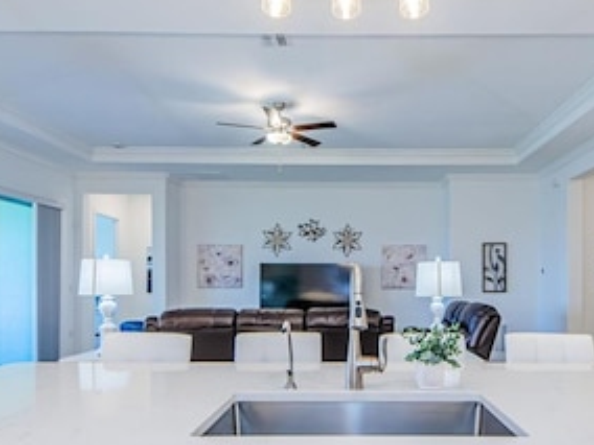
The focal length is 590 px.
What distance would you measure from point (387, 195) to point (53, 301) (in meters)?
4.54

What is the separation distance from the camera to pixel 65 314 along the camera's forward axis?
7.52m

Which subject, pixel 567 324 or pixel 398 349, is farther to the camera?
pixel 567 324

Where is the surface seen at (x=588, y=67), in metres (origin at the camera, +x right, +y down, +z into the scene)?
(2.06, -1.08, 4.12)

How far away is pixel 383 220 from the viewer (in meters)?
8.35

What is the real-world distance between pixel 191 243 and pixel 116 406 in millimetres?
6984

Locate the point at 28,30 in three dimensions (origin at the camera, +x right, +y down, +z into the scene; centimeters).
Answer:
(-139, -98, 339)

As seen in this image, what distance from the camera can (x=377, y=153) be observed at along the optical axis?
6.95 metres

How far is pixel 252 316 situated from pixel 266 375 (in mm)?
3181

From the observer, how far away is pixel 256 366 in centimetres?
229

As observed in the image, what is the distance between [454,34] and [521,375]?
6.34 ft

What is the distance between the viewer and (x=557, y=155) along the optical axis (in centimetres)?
638

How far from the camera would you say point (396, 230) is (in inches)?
328

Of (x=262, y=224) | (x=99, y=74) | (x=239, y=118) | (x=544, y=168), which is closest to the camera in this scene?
(x=99, y=74)

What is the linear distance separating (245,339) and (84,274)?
2723mm

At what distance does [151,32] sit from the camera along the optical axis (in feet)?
10.8

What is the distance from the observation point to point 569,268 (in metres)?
6.45

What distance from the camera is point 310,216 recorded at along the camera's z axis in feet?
27.7

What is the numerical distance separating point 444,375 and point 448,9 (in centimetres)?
188

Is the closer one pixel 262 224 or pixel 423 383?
pixel 423 383

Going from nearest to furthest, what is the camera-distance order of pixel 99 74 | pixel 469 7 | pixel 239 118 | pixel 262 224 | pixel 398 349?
pixel 398 349 → pixel 469 7 → pixel 99 74 → pixel 239 118 → pixel 262 224

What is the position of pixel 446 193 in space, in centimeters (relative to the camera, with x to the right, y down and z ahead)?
(205, -38, 792)
